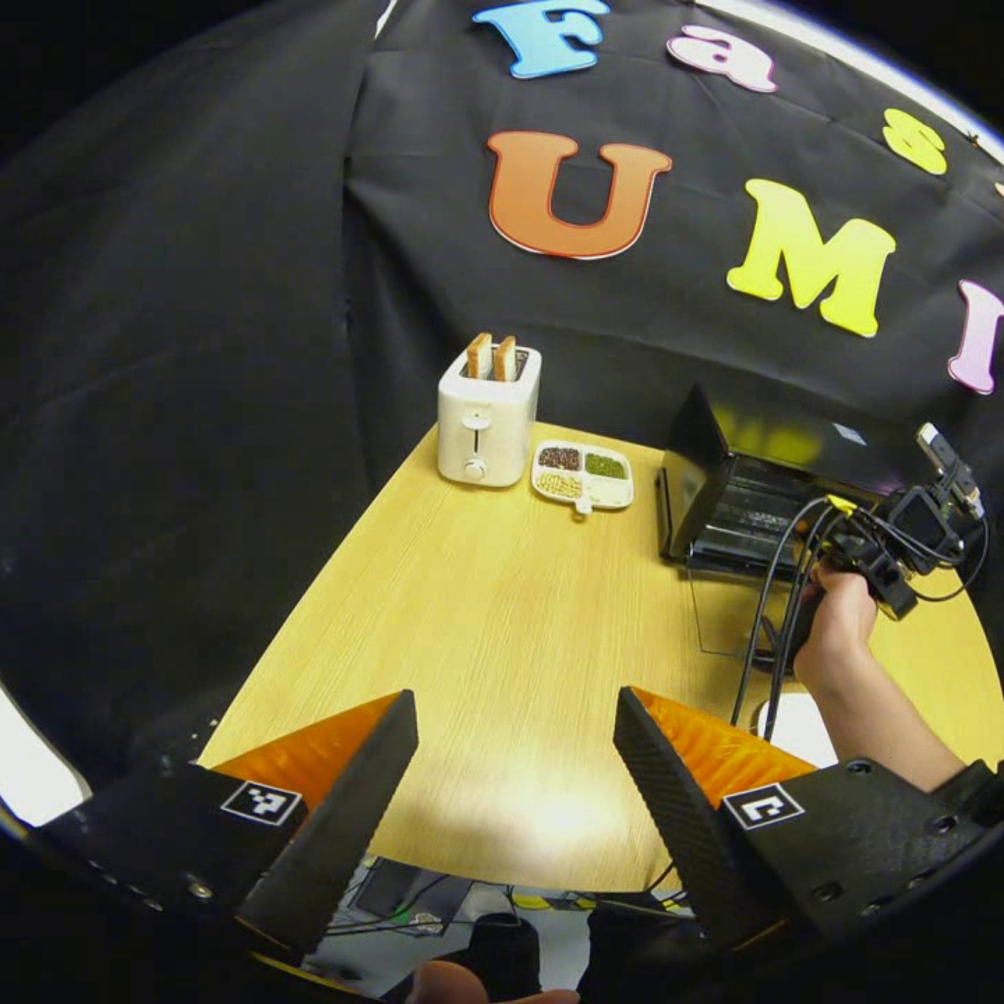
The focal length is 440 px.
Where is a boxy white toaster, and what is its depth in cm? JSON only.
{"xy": [485, 406], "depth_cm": 52.5}
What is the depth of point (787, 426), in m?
0.523
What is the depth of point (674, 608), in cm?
50.1
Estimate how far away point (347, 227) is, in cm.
58.2
